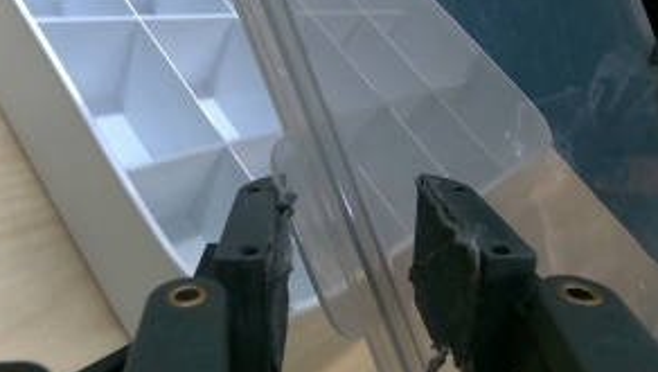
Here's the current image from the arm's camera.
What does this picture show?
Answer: Your dark gripper jaws are open around the edge of a clear plastic lid, above a white box divided into compartments.
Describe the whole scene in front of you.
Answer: A white plastic box with empty-looking compartments sits on a light wood-coloured surface, with a clear lid above it. Your two dark, worn gripper fingers are on either side of a strip of the lid. Something dark blue is in the upper right.
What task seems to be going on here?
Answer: Opening or closing a box lid.
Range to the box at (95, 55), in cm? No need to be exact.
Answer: Close to 23 cm.
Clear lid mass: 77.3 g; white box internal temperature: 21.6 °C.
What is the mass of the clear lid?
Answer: The clear lid has a mass of 77.3 g.
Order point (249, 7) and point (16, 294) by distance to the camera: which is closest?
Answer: Point (249, 7).
